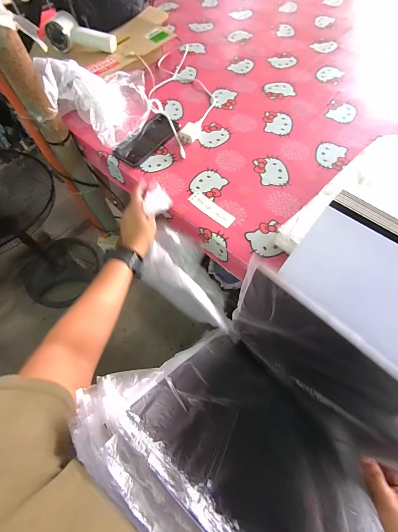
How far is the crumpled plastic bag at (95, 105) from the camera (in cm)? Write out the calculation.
Edge pixels: (43, 89), (150, 106)
Real span ≈ 24.1 cm
Apparent span = √((150 - 43)² + (106 - 89)²) = 108 px
Focal length ≈ 250 px
Distance from the camera = focal length · real span / apparent span = 250 · 24.1 / 108 = 55.8 cm
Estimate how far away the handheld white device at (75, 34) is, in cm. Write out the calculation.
Edge pixels: (47, 21), (112, 53)
Real span ≈ 18.0 cm
Apparent span = √((112 - 47)² + (53 - 21)²) = 72 px
Distance from the camera = focal length · real span / apparent span = 250 · 18.0 / 72 = 62.5 cm
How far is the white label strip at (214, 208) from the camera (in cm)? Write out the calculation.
Edge pixels: (191, 195), (231, 224)
Real span ≈ 10.3 cm
Apparent span = √((231 - 191)² + (224 - 195)²) = 49 px
Distance from the camera = focal length · real span / apparent span = 250 · 10.3 / 49 = 52.6 cm
